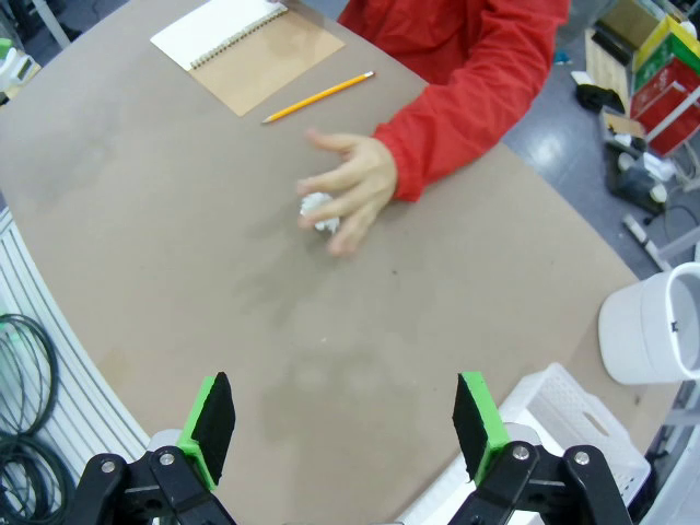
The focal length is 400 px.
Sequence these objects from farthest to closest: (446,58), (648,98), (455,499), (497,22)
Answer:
1. (648,98)
2. (446,58)
3. (497,22)
4. (455,499)

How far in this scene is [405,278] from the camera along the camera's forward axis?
459mm

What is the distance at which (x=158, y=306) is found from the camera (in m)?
0.433

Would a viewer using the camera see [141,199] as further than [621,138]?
No

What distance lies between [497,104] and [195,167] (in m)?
0.398

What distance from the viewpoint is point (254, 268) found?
1.482ft

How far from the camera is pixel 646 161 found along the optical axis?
1358 mm

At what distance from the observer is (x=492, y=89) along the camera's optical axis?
0.447 meters

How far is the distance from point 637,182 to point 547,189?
1.464 metres

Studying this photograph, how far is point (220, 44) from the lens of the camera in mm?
540

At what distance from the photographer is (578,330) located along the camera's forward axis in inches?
17.83

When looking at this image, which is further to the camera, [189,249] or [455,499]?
[189,249]

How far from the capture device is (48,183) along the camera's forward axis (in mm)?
467

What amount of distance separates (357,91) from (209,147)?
222 millimetres

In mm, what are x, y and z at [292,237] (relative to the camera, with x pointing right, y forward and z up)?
(-69, 464, 41)

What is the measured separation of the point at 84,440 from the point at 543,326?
0.710m

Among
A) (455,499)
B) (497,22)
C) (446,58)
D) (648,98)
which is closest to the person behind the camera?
(455,499)

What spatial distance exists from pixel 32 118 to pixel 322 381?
665 mm

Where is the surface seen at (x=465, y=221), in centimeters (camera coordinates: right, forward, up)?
(14.5, 48.3, 6.4)

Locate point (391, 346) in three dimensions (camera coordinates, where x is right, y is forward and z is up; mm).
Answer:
(45, 437, -83)

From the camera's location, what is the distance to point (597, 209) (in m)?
1.528

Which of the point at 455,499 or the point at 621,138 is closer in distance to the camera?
the point at 455,499

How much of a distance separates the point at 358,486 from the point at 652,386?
0.434 metres
